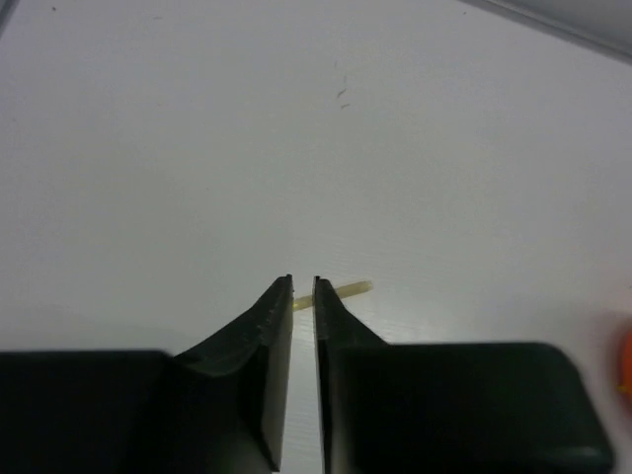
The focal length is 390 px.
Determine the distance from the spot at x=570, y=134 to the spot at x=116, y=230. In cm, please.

57.4 centimeters

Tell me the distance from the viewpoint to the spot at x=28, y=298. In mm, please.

326 millimeters

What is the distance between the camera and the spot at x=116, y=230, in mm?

357 millimeters

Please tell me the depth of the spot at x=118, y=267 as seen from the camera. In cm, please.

34.9 centimeters

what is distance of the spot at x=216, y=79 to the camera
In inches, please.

16.6 inches

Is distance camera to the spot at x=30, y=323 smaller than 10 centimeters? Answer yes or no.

no

